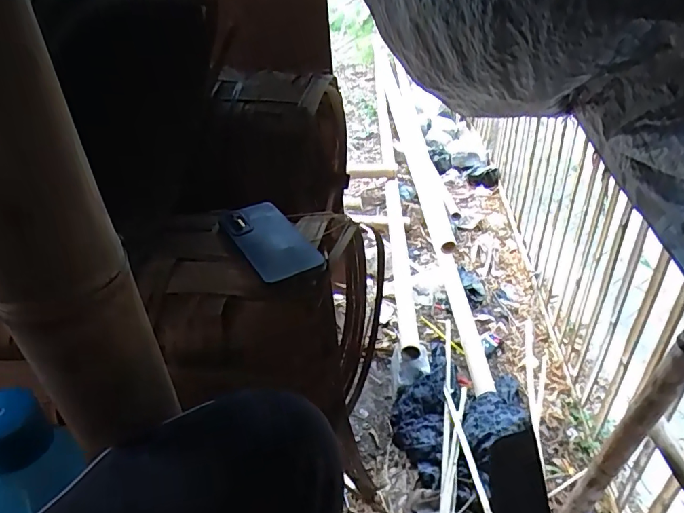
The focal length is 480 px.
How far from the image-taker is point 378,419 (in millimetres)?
1410

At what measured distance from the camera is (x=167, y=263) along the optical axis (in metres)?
0.56

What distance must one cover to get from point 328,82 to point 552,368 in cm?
119.8

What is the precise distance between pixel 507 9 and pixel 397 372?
973 mm

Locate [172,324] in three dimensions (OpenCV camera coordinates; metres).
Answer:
(-0.179, 0.072, 0.510)

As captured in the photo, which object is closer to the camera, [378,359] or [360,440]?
[360,440]

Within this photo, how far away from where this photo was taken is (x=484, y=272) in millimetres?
1938

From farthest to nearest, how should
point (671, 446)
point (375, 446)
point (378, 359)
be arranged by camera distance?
point (378, 359) > point (375, 446) > point (671, 446)

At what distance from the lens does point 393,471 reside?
1.26m

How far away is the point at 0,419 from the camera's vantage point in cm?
37.8

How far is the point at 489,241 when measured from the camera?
6.815ft

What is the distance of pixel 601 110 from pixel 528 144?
40.45 inches

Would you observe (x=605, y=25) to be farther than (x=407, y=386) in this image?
No

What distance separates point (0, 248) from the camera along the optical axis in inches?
10.49

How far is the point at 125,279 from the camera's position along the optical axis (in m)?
0.33

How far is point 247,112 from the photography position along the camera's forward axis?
76.0 centimetres

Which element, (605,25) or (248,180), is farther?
(248,180)

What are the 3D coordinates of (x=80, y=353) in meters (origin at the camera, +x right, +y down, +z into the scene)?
(-0.171, 0.063, 0.315)

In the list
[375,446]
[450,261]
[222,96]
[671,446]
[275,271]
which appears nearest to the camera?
[275,271]

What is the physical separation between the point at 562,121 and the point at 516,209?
0.62m

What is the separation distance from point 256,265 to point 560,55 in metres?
0.62

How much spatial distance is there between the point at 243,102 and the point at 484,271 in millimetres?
1436

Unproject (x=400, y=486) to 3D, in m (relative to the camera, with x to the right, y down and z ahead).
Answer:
(0.150, 0.586, 1.227)
